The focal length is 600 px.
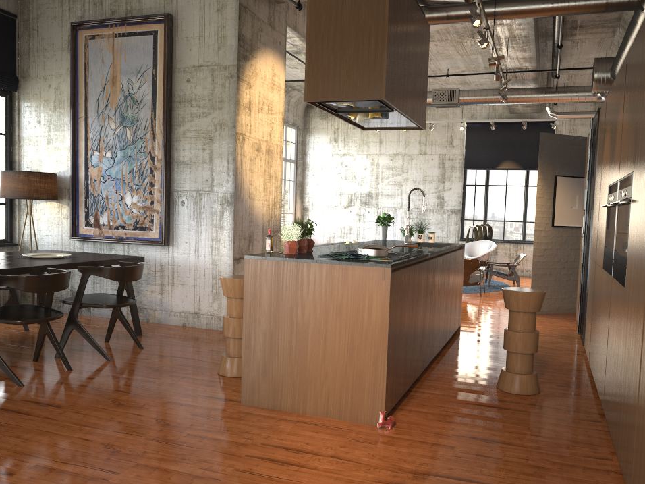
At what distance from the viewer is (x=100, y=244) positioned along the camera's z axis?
344 inches

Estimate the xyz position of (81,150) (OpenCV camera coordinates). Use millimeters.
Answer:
(-3468, -1322, 8711)

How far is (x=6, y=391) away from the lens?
5.18 m

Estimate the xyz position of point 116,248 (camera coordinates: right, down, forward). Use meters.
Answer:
(-2.96, 0.09, 8.63)

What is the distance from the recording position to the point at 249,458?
12.9 ft

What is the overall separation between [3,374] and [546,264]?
8.40 metres

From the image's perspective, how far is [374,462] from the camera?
154 inches

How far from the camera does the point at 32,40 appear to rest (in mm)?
9037

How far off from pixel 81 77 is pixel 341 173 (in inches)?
443

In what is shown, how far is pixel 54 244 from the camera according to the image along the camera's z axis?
29.6 ft

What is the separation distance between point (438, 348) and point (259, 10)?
203 inches

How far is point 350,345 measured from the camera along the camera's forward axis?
4.65 metres

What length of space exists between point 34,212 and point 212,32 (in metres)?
3.91

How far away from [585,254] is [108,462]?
257 inches

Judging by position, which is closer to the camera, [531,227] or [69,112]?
[69,112]

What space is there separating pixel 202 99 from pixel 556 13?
470cm

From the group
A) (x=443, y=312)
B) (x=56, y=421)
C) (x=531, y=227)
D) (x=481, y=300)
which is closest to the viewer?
(x=56, y=421)

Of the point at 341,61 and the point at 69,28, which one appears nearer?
the point at 341,61

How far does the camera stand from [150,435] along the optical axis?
4264 mm

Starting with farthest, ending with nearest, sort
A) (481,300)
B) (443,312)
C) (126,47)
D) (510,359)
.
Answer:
(481,300)
(126,47)
(443,312)
(510,359)

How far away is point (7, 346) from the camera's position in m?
6.79

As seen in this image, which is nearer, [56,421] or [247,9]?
[56,421]

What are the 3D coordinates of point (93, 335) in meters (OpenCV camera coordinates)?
(-2.86, 1.17, 7.49)
